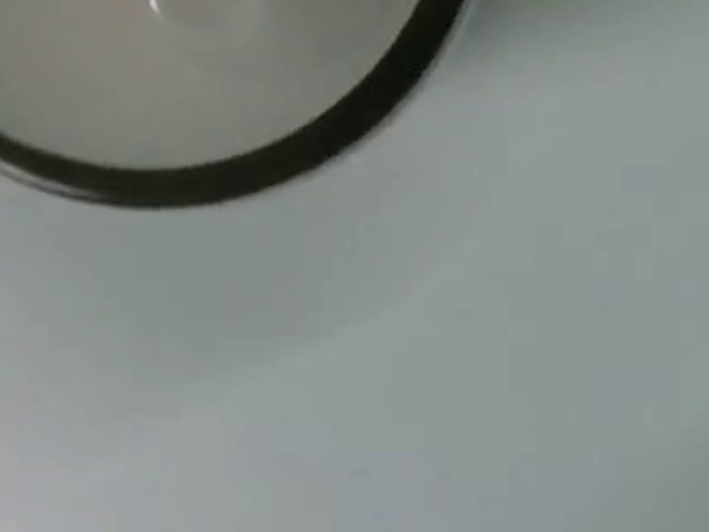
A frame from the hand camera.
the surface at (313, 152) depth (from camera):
18 cm
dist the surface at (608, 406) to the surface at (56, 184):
10 cm
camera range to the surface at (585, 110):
25 cm
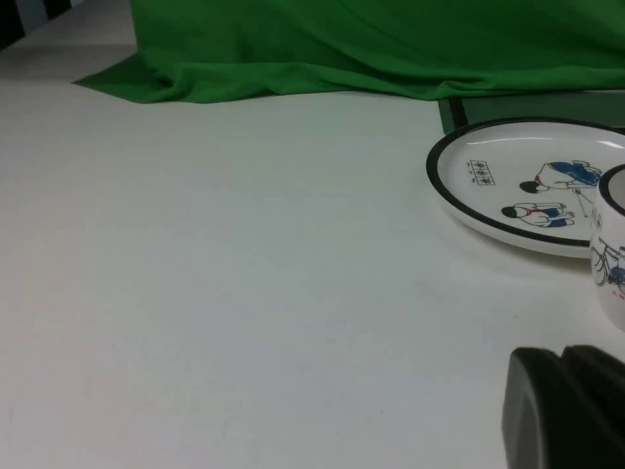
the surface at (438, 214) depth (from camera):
42 cm
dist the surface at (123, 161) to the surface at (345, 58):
25 cm
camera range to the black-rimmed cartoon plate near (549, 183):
44 cm
